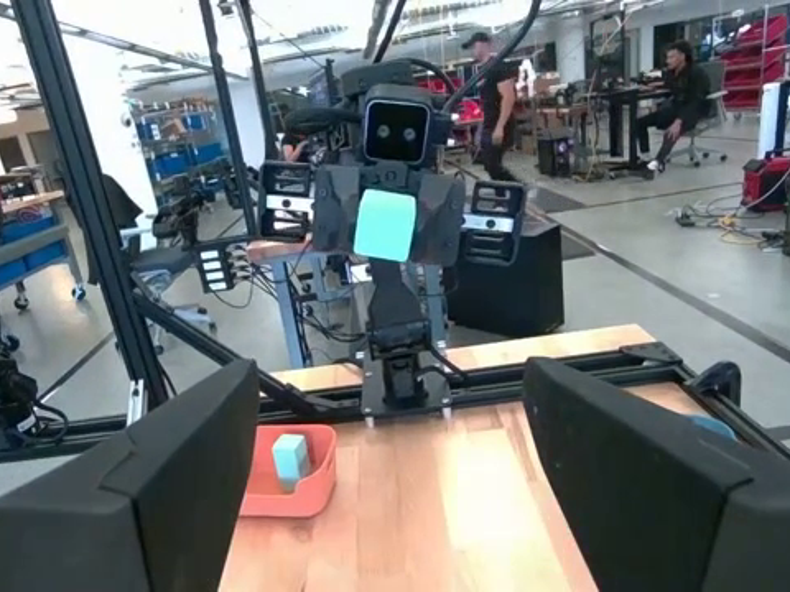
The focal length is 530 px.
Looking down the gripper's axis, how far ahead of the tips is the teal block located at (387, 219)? 20.3 centimeters along the approach axis.
